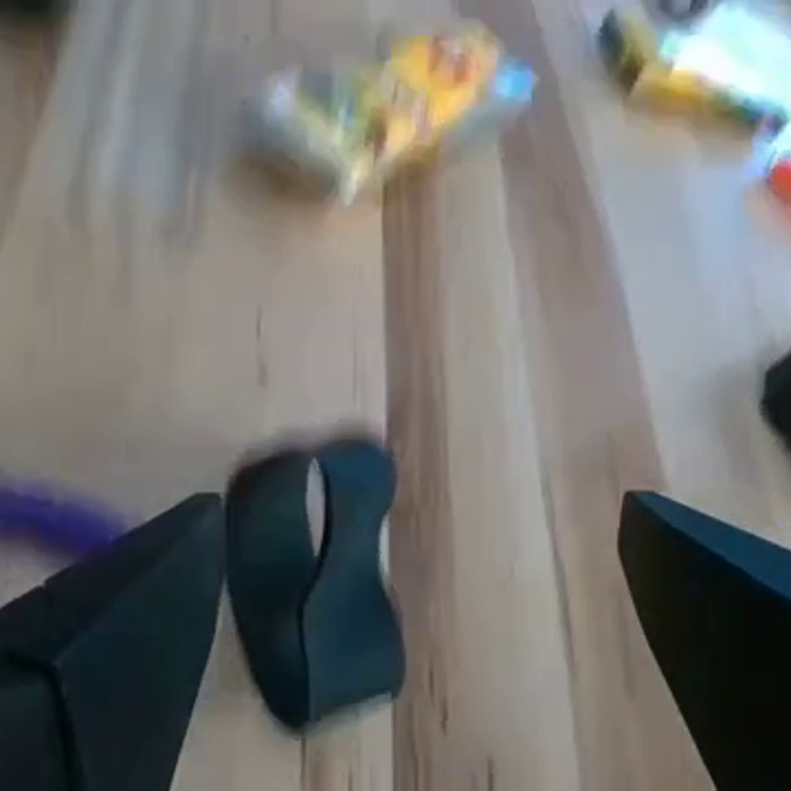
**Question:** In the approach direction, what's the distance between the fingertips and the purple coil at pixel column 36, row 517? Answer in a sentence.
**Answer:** Along the tool axis, the purple coil at pixel column 36, row 517 sits beyond the tool tip by 12mm.

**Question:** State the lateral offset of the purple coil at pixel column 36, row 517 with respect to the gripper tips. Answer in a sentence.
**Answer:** Compared with the fingertips, the purple coil at pixel column 36, row 517 sits off to the side by 69mm left.

